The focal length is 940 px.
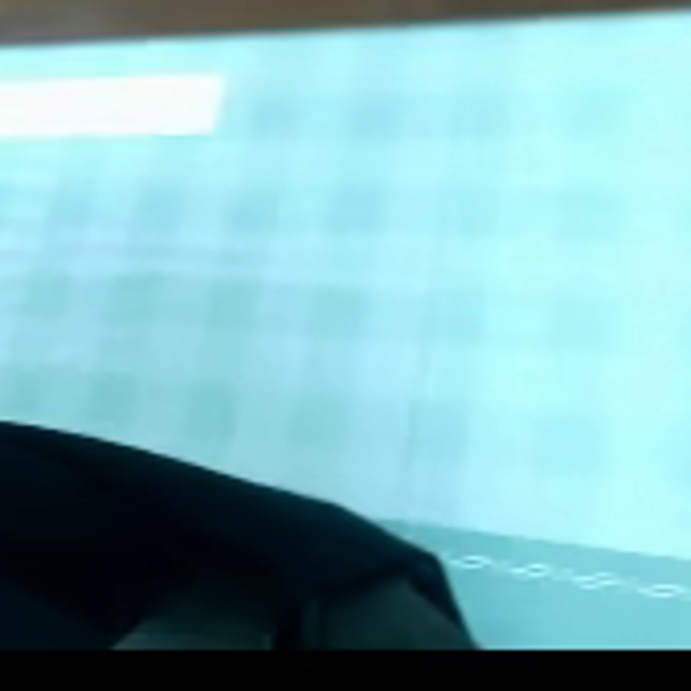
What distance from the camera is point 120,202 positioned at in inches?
28.91

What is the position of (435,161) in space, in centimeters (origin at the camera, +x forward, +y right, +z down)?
(68.3, 6.4, -13.3)

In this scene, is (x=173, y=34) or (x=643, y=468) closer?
(x=643, y=468)

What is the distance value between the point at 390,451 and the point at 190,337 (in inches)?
6.83

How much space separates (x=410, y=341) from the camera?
0.63 metres

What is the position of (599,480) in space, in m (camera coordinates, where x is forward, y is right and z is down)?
(0.570, 0.151, 0.081)

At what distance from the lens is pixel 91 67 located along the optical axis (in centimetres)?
79.7

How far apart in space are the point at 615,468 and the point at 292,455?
0.20m

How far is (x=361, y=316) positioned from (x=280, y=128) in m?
0.18

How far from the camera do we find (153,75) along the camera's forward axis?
0.78 metres

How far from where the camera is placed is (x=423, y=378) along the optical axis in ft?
2.04

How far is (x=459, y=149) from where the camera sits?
2.236 ft

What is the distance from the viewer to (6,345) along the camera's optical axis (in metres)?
0.71

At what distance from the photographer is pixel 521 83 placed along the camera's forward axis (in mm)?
689

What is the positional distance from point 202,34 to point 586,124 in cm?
32.3

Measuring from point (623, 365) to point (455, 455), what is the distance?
11.8cm

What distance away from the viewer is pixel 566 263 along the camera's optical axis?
63.0 cm

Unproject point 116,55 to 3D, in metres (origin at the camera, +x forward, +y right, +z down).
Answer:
(0.795, -0.196, -0.249)

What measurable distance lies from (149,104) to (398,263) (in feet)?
0.88
